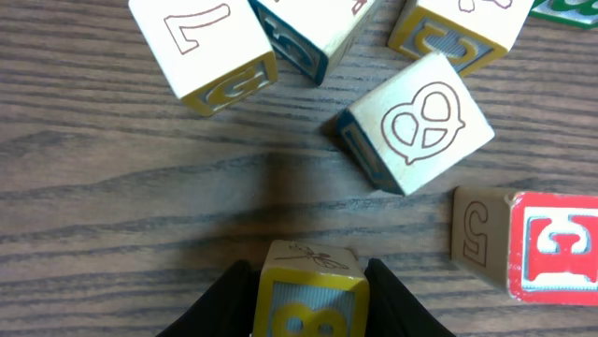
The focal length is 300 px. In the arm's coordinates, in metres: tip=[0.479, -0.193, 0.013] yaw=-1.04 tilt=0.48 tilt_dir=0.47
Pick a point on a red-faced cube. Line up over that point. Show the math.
Red-faced cube: pixel (526, 232)
Where the gripper would land: (296, 276)
Offset right in the image ≈ 0.062 m
Offset up in the image ≈ 0.017 m
Image right, in the arm's axes = (cos(yaw), sin(yaw)) = (cos(-1.04), sin(-1.04)) = (0.506, -0.862)
Image up, in the arm's axes = (-sin(yaw), cos(yaw)) = (0.862, 0.506)
Move = offset right * image right + offset up * image up = 0.062 * (0.506, -0.862) + 0.017 * (0.862, 0.506) = (0.046, -0.045) m
Target = tip + move = (0.479, -0.193) + (0.046, -0.045) = (0.525, -0.238) m
Distance to move = sqrt(0.046^2 + (-0.045)^2) = 0.064 m
Lined up before the move (within 0.02 m)? 0.064 >= 0.02, so no
